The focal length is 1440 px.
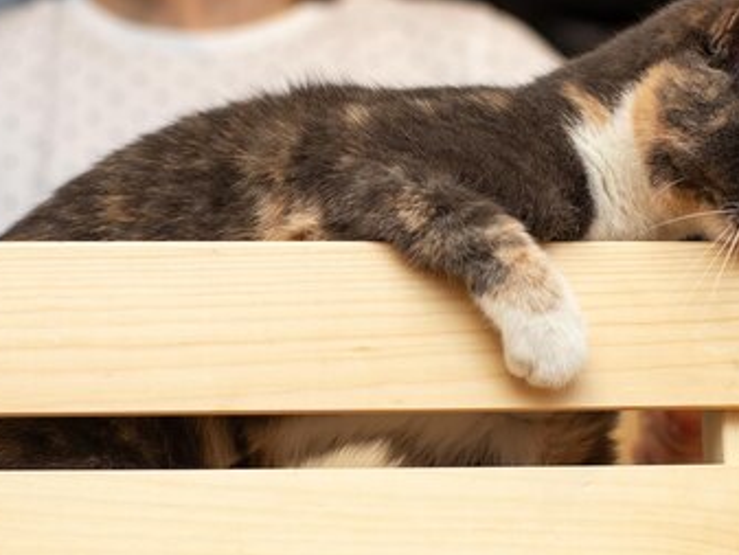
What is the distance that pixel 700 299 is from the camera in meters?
0.84

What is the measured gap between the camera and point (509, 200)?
0.98 meters

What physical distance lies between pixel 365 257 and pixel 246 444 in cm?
19

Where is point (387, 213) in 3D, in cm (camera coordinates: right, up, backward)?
(1, 4, -91)

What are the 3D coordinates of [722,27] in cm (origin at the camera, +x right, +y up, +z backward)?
(25, 18, -102)

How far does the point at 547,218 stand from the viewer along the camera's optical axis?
98 centimetres

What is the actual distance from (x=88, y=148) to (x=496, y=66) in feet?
1.57

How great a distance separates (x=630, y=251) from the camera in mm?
859

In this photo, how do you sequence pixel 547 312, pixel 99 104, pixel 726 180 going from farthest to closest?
1. pixel 99 104
2. pixel 726 180
3. pixel 547 312

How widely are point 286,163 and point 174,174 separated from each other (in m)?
0.08

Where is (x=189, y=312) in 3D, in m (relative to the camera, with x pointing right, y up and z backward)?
(-0.10, -0.02, -0.84)

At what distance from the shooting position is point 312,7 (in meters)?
1.78

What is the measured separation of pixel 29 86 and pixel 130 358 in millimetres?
924

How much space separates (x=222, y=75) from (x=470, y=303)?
90 cm

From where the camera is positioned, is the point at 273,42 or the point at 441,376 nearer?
the point at 441,376

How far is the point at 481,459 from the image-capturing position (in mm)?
1039

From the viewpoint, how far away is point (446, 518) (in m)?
0.82

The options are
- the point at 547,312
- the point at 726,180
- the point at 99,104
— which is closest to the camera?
the point at 547,312

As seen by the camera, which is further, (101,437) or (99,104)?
(99,104)

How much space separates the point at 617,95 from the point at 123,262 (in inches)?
16.3

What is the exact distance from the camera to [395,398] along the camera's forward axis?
2.74 ft

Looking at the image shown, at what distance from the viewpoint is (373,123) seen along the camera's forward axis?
3.35 ft
